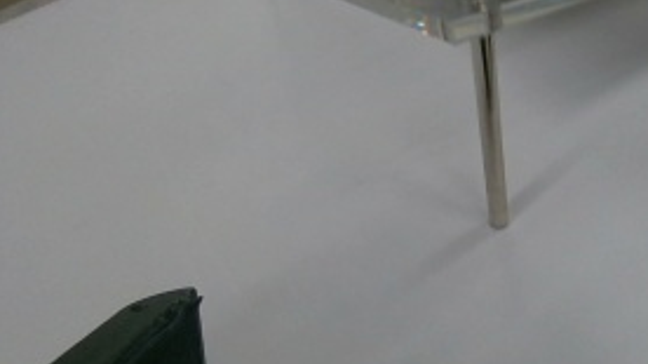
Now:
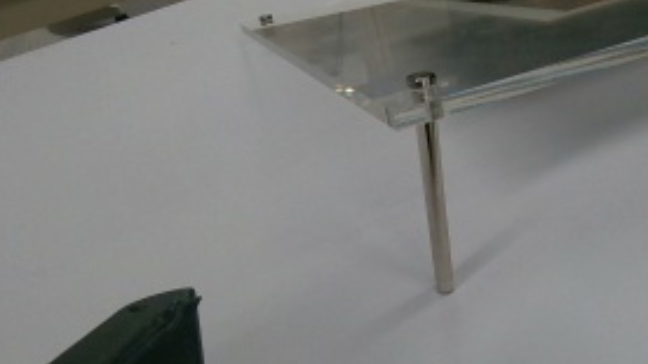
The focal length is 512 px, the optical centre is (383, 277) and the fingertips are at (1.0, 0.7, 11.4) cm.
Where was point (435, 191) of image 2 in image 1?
[490, 116]
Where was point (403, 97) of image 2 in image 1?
[459, 8]
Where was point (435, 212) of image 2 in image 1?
[490, 139]
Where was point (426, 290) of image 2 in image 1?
[478, 225]
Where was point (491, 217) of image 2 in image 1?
[547, 144]
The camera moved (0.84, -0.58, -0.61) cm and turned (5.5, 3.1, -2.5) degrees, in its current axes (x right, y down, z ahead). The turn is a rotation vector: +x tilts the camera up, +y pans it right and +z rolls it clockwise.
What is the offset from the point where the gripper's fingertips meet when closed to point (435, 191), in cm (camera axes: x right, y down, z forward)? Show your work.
Same point in image 1: (490, 116)
Lens distortion: small
Without the rotation = (490, 116) rotated by (-5.5, -3.1, 2.5) degrees = (465, 174)
Parallax in x = 465 - 435 = 30 px
Pixels from centre = 465 - 383 = 82 px
Depth = (focal length * move right - pixels from centre * move ahead) / parallax = (512 * 0.84 - 82 * (-0.61)) / 30 = (430.08 - (-50.02)) / 30 = 480.1 / 30 = 16.0 cm
Right of the camera = (x - centre x) * depth / focal length = (435 - 383) * 16.0 / 512 = 1.6 cm
Down from the camera = (y - centre y) * depth / focal length = (191 - 277) * 16.0 / 512 = -2.7 cm
From the fingertips = (right, down, depth) - fingertips = (1.6, -2.7, 16.0) - (1.0, 0.7, 11.4) = (0.6, -3.4, 4.6) cm
Between the fingers? no
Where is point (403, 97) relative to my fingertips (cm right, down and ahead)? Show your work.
Same point in image 1: (459, 8)
Lens distortion: small
Without the rotation = (459, 8) rotated by (-5.5, -3.1, 2.5) degrees = (438, 72)
Parallax in x = 438 - 403 = 35 px
Pixels from centre = 438 - 383 = 55 px
Depth = (focal length * move right - pixels from centre * move ahead) / parallax = (512 * 0.84 - 55 * (-0.61)) / 35 = (430.08 - (-33.55)) / 35 = 463.63 / 35 = 13.2 cm
Right of the camera = (x - centre x) * depth / focal length = (403 - 383) * 13.2 / 512 = 0.5 cm
Down from the camera = (y - centre y) * depth / focal length = (97 - 277) * 13.2 / 512 = -4.6 cm
From the fingertips = (right, down, depth) - fingertips = (0.5, -4.6, 13.2) - (1.0, 0.7, 11.4) = (-0.5, -5.3, 1.8) cm
Between the fingers? no
